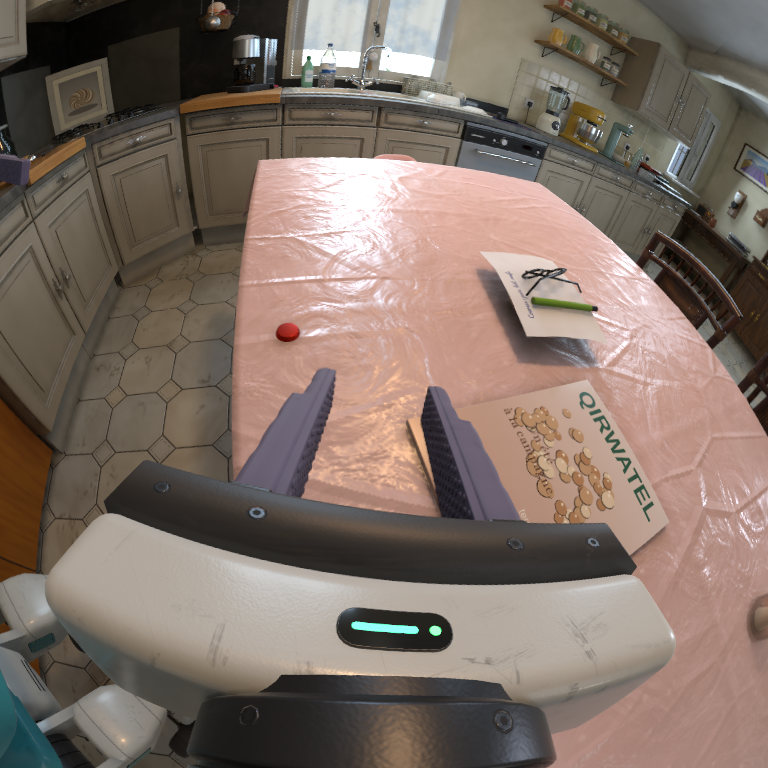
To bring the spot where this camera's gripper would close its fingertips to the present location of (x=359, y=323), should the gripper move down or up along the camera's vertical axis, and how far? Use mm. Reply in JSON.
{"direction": "up", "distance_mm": 87}

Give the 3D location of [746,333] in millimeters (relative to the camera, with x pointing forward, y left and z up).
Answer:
(2232, -3880, 541)

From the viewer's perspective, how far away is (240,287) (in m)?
0.473

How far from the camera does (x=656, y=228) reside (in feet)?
7.752

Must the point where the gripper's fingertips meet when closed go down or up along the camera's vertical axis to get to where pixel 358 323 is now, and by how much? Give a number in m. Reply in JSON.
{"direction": "up", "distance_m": 0.087}

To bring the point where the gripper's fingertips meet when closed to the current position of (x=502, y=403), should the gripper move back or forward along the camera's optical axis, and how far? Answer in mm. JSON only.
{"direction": "forward", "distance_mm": 184}

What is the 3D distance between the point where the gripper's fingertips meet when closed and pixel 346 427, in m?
0.156

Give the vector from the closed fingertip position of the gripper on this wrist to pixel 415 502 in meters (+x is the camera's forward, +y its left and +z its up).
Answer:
(0.106, -0.033, -0.105)

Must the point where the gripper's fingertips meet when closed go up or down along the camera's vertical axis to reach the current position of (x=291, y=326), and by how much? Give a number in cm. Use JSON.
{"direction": "up", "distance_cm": 8.0}

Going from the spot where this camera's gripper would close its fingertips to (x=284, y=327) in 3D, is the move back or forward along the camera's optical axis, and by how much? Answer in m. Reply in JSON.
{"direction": "forward", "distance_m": 0.215}

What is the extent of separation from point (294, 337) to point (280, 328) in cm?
2.3

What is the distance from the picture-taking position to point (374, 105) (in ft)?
4.481

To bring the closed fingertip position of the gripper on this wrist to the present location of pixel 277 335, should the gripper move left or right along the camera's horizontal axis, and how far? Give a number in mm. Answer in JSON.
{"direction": "left", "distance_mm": 130}

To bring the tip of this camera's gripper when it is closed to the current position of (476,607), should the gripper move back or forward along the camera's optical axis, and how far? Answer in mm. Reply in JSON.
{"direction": "back", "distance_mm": 156}

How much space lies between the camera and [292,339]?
1.370ft

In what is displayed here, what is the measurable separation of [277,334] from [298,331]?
0.027 metres

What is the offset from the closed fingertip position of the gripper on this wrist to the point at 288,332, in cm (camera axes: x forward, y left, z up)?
(21.1, 11.6, 7.1)

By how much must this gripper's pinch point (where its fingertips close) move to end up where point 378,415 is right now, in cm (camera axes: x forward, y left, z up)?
(16.2, 0.3, -2.6)

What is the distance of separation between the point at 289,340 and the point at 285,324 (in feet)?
0.085

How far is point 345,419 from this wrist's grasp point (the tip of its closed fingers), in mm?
160
